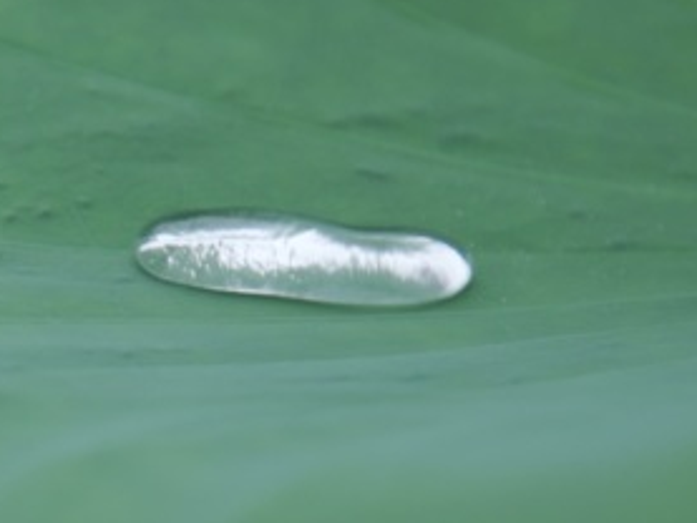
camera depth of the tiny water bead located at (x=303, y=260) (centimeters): 24
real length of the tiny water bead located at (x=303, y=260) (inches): 1
